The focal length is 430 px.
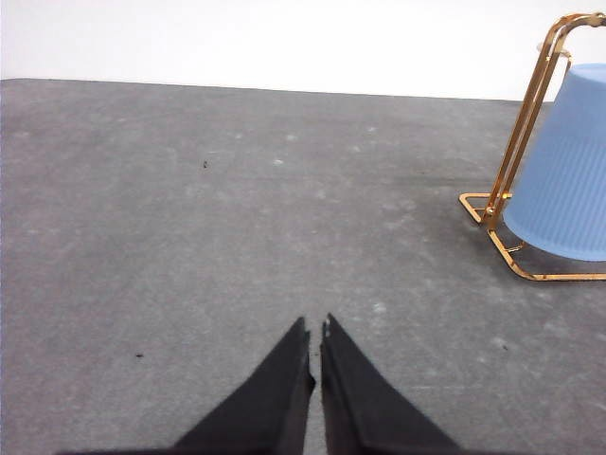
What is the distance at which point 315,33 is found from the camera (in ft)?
2.14

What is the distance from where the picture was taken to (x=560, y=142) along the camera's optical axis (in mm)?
275

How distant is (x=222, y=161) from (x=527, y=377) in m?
0.35

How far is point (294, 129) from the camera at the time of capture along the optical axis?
556 mm

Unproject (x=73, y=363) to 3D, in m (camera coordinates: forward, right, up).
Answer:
(0.239, -0.133, -0.075)

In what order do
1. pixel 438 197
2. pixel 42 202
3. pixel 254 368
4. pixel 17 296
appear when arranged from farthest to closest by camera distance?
pixel 438 197, pixel 42 202, pixel 17 296, pixel 254 368

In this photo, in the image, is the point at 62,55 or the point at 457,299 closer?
the point at 457,299

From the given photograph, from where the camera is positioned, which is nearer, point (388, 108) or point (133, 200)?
point (133, 200)

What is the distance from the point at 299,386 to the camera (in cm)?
9.0

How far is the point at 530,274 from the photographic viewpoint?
0.33 meters

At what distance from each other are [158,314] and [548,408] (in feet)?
0.77

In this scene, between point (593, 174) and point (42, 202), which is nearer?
point (593, 174)

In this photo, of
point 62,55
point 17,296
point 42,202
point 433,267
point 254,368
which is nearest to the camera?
point 254,368

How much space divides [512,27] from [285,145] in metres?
0.43

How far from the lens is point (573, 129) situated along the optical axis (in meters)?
0.27

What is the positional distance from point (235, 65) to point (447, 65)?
1.104 ft

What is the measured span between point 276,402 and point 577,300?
30.5cm

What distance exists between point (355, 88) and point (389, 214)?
375 mm

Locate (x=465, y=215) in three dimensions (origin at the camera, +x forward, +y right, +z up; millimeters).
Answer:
(402, 140, 10)

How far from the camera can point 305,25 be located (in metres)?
0.65

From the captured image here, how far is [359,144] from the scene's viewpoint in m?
0.53

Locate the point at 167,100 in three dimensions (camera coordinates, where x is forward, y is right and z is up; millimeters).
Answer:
(618, -212, 182)

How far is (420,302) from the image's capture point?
29.9 centimetres
